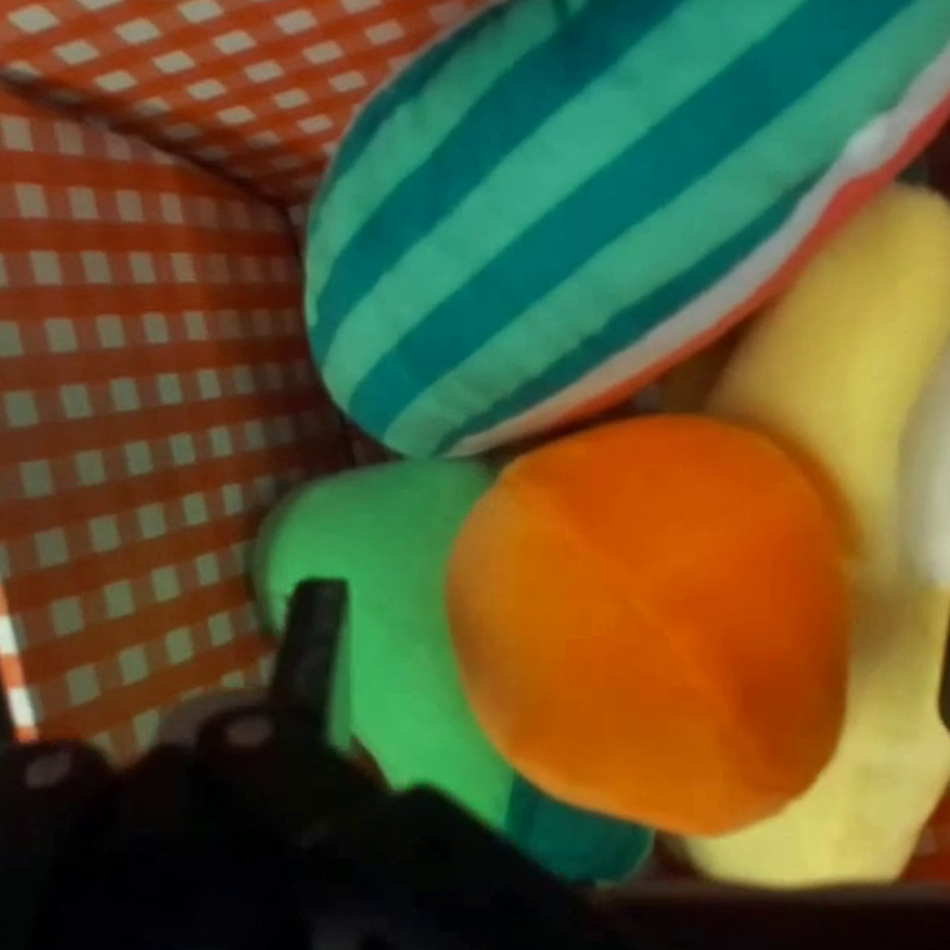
One person says the round orange plush is left of the green plushie located at (367, 523) in the camera view; another says right. Which word did the mistaken person use: left or right?
left
If the green plushie located at (367, 523) tows the round orange plush behind it, which way is the pair heading in the image, left or right?
left
With pixel rows counted downward from the top edge, which has the larger row number, the striped melon plushie located at (600, 172) or the round orange plush?
the round orange plush
If each object's y is its pixel distance from the top edge of the image, which is farther from zero, the round orange plush or the striped melon plushie located at (600, 172)?
the round orange plush
If a second camera were placed far out along the first camera's view direction, facing back at it, which object would it see as closer, the striped melon plushie located at (600, 172) or the green plushie located at (367, 523)?
the green plushie
